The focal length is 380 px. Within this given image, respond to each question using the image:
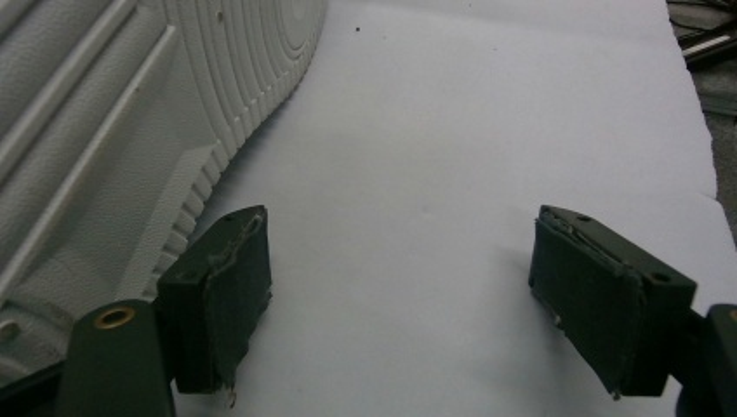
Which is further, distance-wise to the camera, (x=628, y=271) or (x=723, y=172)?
(x=723, y=172)

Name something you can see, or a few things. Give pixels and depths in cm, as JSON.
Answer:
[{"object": "ribbed sole", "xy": [199, 112], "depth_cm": 9.1}]

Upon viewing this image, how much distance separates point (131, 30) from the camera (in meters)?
0.067

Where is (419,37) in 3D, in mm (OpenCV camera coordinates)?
(23, -76, 168)

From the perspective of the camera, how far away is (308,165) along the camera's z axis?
0.129 m

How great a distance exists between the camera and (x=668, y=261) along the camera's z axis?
10.8 cm

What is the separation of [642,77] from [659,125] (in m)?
0.027

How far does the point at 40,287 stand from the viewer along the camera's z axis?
2.38 inches

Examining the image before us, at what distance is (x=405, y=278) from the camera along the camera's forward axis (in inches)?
4.21

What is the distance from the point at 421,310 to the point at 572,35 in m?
0.145

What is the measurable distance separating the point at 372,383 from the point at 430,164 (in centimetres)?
7.1

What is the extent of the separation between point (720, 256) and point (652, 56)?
0.094m

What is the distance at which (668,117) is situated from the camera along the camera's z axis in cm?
13.9

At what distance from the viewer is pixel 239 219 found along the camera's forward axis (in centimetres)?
8.2

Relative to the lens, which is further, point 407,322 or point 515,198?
point 515,198

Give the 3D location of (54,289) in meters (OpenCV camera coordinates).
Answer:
(-0.052, 0.014, 0.063)

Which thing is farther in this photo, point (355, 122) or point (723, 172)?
point (723, 172)

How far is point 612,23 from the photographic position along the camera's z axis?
6.75 inches
